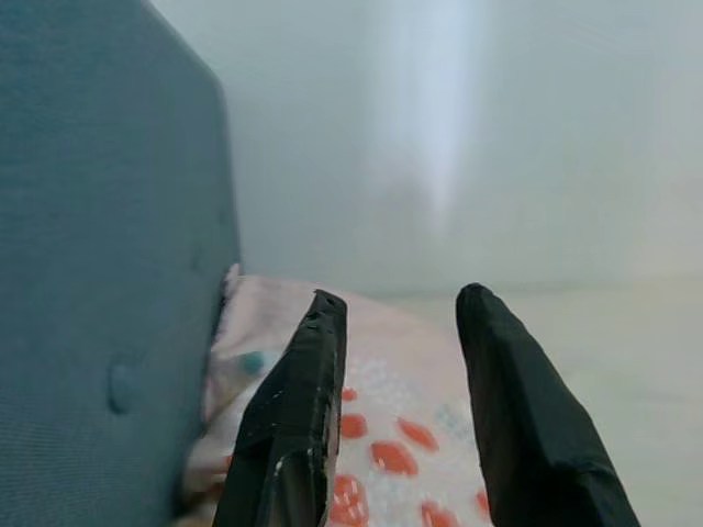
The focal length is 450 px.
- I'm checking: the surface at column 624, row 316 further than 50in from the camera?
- no
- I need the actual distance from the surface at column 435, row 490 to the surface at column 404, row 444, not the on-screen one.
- 1.4in
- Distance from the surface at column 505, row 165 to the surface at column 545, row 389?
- 37.2in
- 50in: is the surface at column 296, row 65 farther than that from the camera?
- no
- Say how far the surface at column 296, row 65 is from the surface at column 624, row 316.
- 31.2in
